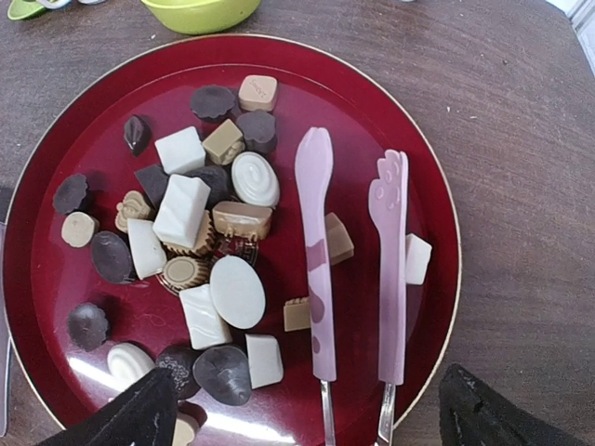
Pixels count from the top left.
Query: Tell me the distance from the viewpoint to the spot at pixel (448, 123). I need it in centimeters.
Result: 21.9
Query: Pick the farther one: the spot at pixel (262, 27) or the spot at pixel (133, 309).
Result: spot at pixel (262, 27)
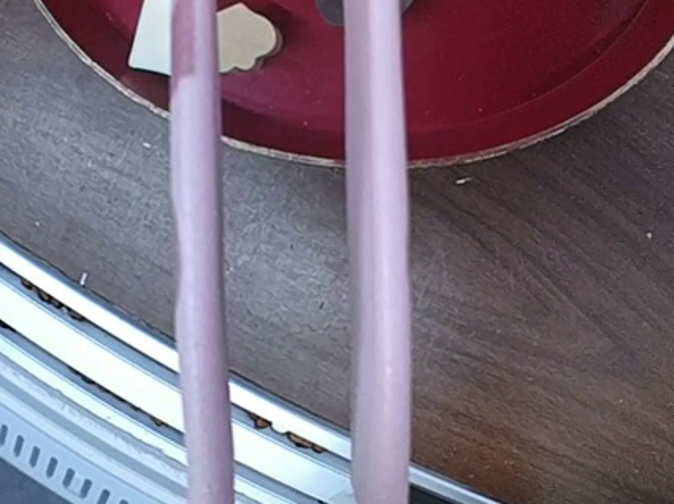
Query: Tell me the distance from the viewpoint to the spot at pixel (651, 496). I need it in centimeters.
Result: 24.4
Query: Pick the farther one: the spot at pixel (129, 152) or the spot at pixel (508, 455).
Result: spot at pixel (508, 455)
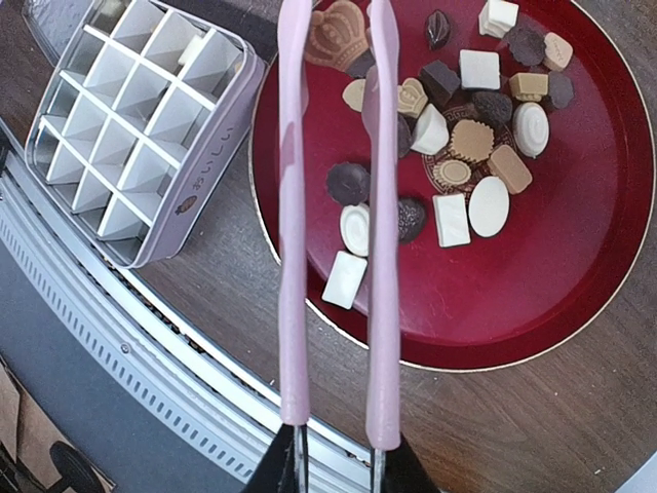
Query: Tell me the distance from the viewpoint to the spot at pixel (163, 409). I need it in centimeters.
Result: 29.9
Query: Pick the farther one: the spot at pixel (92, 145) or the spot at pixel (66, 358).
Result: spot at pixel (66, 358)
